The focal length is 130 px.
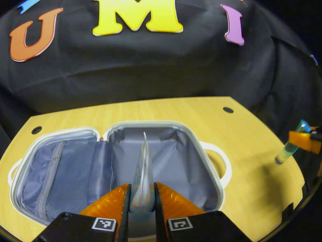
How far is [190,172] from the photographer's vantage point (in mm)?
256

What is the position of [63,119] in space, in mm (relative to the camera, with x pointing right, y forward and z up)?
(-383, 412, 16)

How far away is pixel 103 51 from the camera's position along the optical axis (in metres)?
0.371

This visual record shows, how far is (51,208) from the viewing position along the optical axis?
123 mm

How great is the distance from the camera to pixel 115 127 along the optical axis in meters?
0.298

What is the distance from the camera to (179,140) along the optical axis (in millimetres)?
329

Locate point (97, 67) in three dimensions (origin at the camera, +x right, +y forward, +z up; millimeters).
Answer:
(-224, 401, 229)

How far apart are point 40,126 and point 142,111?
0.433 metres

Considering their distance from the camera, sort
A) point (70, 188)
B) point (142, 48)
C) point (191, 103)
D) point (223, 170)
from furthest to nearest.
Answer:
point (191, 103) > point (142, 48) > point (223, 170) > point (70, 188)

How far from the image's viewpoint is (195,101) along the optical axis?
58.7cm

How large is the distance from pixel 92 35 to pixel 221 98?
2.210 feet

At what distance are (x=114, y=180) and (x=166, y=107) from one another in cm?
37.8

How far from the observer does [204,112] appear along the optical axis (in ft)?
1.709

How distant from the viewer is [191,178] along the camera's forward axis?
24.4cm

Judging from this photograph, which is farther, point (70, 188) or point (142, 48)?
point (142, 48)

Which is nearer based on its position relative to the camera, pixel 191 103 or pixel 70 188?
pixel 70 188

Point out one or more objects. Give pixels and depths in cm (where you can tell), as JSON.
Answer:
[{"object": "wooden table", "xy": [251, 185]}, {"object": "small suitcase", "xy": [210, 173], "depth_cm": 21.1}, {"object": "clear bottle", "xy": [287, 153]}]

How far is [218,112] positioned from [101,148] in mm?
484
